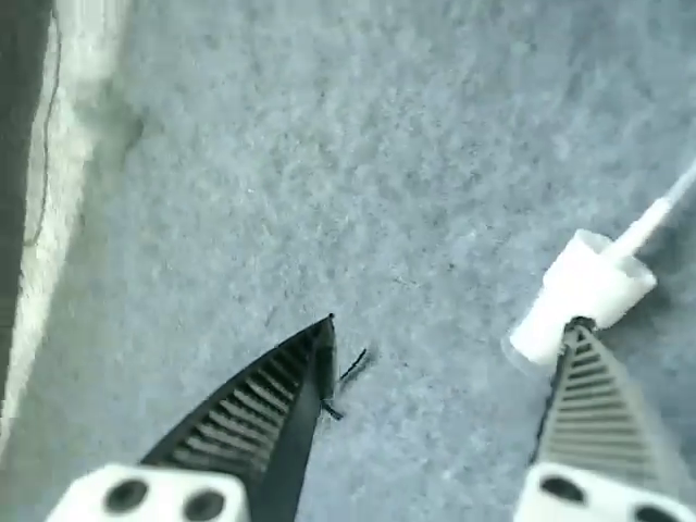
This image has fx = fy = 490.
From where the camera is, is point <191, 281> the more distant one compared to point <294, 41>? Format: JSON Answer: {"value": true}
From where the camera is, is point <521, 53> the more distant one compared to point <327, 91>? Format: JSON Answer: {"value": false}
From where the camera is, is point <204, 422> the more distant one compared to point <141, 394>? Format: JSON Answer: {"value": false}
